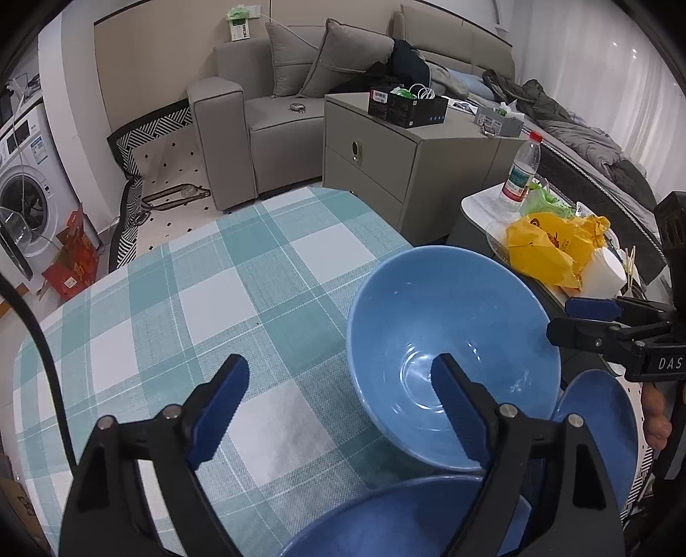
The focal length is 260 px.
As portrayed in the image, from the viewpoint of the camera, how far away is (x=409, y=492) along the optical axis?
0.348ft

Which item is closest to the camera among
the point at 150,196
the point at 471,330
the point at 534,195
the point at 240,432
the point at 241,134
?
the point at 240,432

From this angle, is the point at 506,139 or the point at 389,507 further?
the point at 506,139

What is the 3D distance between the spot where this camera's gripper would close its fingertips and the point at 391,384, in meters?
0.085

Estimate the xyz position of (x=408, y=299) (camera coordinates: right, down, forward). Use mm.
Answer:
(56, 12, 213)

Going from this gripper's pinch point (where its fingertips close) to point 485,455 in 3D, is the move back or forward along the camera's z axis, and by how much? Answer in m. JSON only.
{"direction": "back", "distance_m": 0.073}

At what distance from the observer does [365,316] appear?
17.5 centimetres

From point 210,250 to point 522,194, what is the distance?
0.689 m

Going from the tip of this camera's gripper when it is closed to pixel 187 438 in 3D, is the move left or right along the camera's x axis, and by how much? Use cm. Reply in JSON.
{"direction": "left", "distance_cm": 4.6}

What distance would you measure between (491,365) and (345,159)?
73.0cm

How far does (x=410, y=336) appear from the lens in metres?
0.219

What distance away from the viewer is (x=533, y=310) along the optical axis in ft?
0.579

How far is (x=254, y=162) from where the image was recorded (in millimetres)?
919

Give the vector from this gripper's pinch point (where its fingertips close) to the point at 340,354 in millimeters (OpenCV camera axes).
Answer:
(-1, 30, 108)

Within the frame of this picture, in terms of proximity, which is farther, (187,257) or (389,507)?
(187,257)

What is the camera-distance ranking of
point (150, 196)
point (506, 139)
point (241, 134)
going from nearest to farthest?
point (506, 139) → point (241, 134) → point (150, 196)

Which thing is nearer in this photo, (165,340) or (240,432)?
(240,432)

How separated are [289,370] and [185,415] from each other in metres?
0.164

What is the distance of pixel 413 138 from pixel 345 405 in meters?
0.521

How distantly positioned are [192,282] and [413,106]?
1.750ft

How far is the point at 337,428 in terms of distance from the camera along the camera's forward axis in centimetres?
19.7

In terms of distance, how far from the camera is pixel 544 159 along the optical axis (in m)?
0.965

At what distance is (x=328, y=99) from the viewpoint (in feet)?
2.197

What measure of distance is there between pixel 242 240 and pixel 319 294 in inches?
5.19

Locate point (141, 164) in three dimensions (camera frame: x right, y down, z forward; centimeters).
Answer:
(-123.9, -74.7, 115.2)

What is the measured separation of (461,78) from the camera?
4.080ft

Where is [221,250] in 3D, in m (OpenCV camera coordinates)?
(-0.152, -0.043, 0.308)
